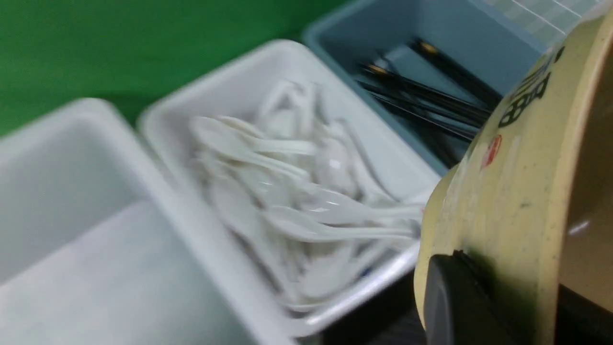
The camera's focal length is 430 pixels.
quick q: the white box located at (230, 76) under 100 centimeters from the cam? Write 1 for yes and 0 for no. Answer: 1
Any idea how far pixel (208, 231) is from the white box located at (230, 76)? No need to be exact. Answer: 24 centimeters
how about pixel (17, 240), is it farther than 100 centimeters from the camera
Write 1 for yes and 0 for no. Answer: 0
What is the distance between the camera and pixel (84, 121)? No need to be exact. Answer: 48 centimeters
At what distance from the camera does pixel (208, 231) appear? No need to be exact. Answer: 39 centimeters
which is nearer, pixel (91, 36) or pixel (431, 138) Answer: pixel (91, 36)
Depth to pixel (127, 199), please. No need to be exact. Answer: 57 centimeters
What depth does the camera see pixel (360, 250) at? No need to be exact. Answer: 46 centimeters
